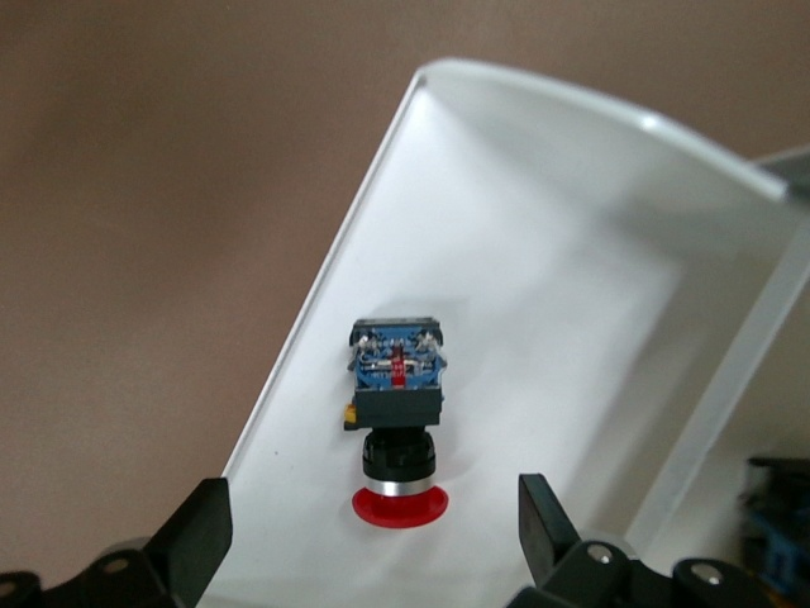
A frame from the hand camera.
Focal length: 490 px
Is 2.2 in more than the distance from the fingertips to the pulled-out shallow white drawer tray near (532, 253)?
no
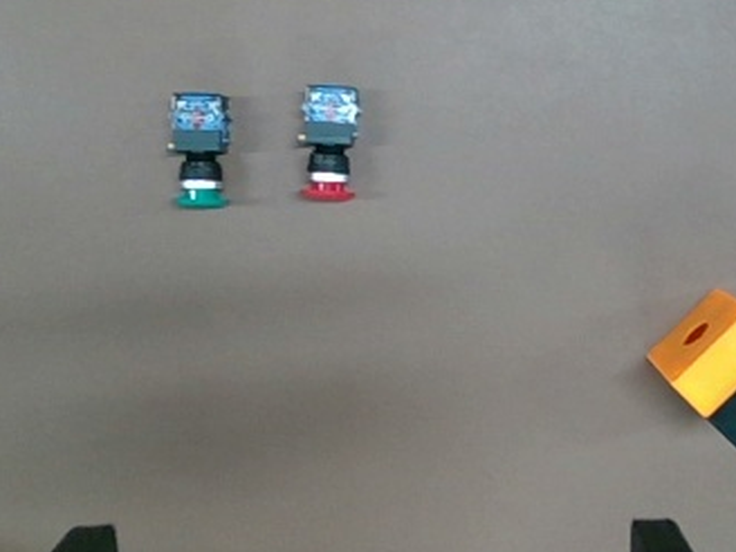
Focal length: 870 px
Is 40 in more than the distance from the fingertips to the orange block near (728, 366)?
yes
